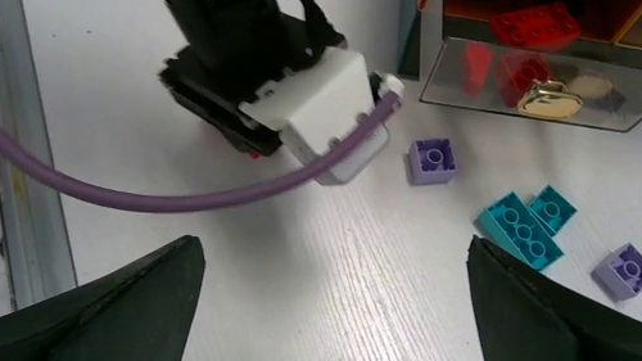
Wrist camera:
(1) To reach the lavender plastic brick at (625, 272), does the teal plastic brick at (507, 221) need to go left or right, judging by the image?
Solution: right
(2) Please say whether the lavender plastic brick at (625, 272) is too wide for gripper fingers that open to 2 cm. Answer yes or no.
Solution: Yes
